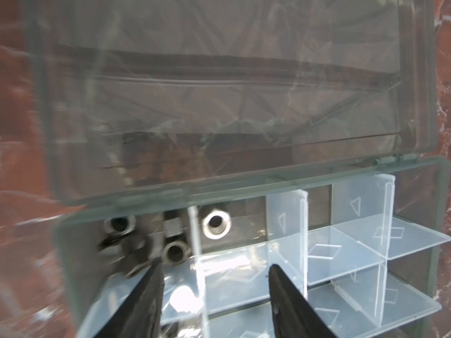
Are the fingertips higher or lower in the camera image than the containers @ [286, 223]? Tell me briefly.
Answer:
In the camera image, the fingertips appear lower than the containers @ [286, 223].
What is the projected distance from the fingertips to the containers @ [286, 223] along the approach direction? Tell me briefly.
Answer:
For the fingertips to be even with the containers @ [286, 223], the arm must advance 52mm.
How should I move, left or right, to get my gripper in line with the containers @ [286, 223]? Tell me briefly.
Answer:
Measured against the claw, the containers @ [286, 223] lies right.
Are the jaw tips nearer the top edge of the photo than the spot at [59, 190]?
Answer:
No.
